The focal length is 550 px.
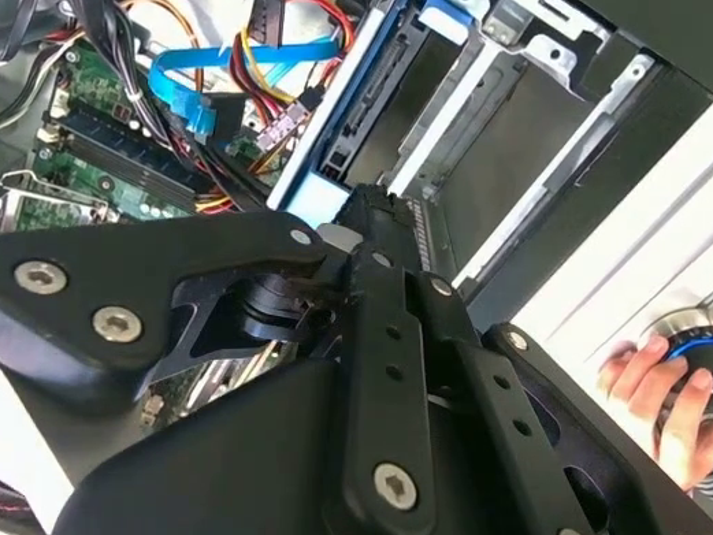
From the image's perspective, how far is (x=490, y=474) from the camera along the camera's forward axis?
0.079 m

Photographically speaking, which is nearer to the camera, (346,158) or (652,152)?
(652,152)

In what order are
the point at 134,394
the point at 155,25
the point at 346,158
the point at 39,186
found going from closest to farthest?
the point at 134,394
the point at 346,158
the point at 155,25
the point at 39,186

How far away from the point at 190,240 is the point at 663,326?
422 millimetres

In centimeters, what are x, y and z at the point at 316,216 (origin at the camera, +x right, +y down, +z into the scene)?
(-1.6, -2.0, 21.3)

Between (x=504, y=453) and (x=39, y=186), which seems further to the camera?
(x=39, y=186)

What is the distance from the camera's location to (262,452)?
67 mm

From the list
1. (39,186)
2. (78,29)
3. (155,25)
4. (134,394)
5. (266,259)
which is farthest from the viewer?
(39,186)

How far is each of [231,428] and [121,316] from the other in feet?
0.070

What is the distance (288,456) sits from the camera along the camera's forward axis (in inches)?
2.70

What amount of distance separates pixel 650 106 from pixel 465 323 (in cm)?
10.5

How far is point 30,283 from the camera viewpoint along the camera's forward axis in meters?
0.068

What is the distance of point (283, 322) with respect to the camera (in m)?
0.116

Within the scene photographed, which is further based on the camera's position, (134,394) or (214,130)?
(214,130)

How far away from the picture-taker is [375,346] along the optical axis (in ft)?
0.285

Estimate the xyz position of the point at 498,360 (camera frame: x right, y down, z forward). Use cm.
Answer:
(2.6, 1.7, 10.1)

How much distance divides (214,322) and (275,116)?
0.248 ft

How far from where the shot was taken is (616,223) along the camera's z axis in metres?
0.385

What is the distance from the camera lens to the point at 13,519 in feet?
1.080

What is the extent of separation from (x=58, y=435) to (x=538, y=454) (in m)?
0.065

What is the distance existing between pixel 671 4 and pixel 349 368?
0.481 feet

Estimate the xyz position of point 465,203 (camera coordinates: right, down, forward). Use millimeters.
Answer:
(62, -36, 309)

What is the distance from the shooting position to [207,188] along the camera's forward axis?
1.033ft
